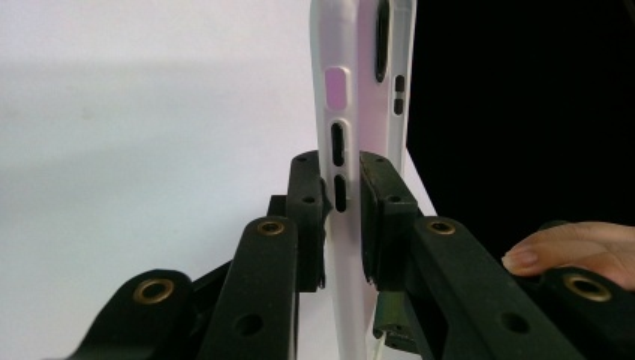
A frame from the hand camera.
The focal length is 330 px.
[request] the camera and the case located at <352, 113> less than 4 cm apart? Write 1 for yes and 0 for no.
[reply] 0
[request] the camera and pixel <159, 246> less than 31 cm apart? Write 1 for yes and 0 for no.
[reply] 1
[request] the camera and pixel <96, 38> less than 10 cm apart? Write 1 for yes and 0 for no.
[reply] 0
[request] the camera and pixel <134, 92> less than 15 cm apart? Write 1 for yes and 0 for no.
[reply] 0
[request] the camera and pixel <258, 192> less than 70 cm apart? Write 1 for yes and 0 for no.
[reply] 1
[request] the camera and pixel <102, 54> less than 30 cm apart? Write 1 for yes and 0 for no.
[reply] 1
